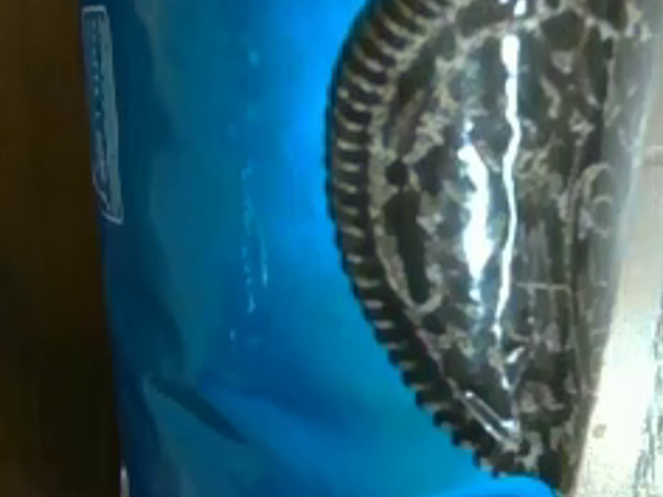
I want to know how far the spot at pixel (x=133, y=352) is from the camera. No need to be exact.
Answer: 6 cm from the camera.
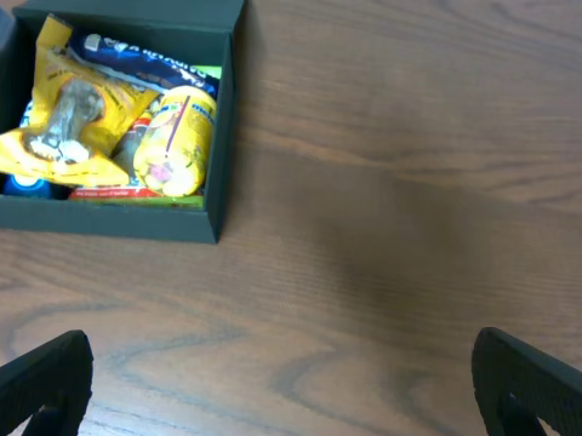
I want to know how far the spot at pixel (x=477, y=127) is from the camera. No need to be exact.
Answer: 43 cm from the camera.
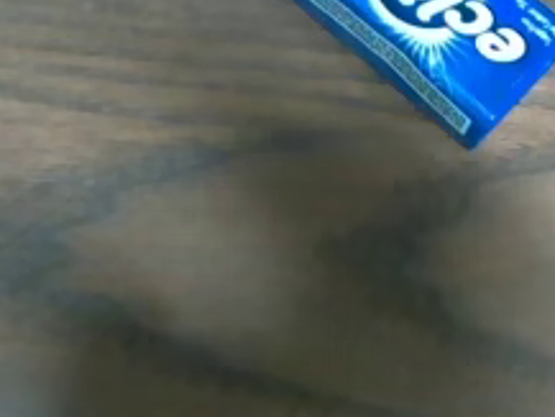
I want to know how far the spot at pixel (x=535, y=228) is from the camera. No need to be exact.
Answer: 21 cm from the camera.
